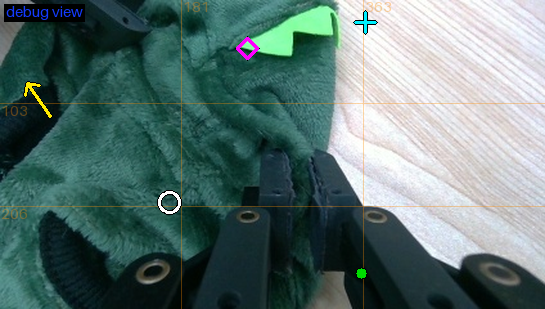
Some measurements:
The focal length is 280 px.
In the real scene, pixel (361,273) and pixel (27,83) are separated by 128 millimetres, point to point.
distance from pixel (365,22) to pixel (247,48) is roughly 66 millimetres
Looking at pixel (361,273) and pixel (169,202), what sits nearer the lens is pixel (361,273).
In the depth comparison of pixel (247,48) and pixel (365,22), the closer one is pixel (247,48).
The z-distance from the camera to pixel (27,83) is 102 millimetres.
